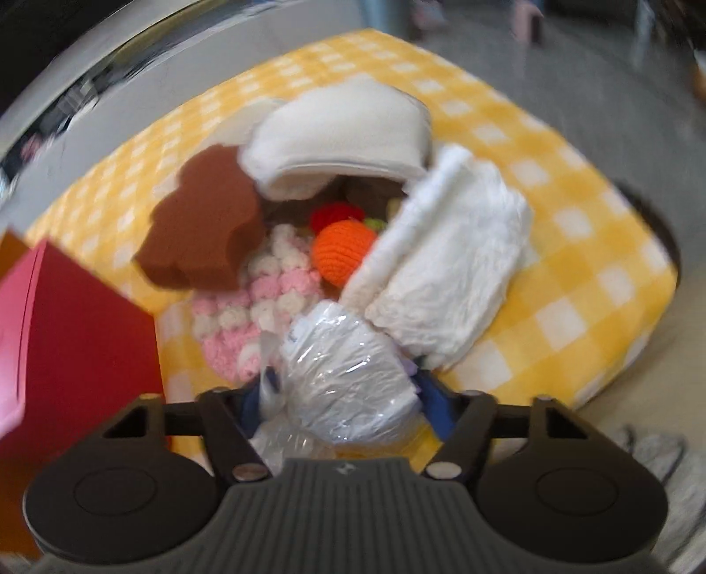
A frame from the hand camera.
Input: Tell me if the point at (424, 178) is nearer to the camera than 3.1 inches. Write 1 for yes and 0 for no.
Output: 0
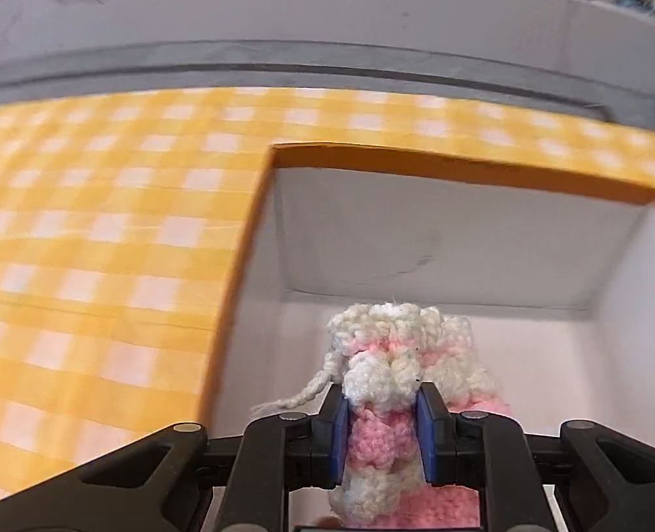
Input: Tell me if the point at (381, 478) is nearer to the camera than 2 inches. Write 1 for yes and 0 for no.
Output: 0
